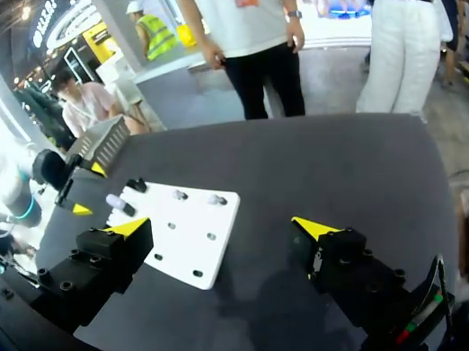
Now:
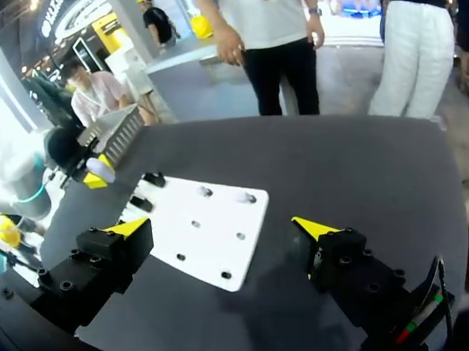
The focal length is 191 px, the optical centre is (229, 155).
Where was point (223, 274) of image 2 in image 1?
[194, 272]
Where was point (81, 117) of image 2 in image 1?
[72, 128]
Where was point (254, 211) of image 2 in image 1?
[225, 212]
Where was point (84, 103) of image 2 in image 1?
[75, 114]
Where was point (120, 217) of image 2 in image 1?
[107, 222]
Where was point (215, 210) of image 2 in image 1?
[190, 212]
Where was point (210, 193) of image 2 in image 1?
[185, 196]
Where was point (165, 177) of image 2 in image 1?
[146, 182]
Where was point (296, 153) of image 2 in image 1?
[268, 155]
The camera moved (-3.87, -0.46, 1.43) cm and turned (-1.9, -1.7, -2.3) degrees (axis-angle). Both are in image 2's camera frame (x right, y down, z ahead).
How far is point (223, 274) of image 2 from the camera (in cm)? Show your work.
In image 1: (194, 272)
Lens distortion: too large to triangulate
Estimated depth: about 22.1 cm
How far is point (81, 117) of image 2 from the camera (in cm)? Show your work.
In image 1: (72, 128)
Lens distortion: too large to triangulate
Estimated depth: about 112.8 cm
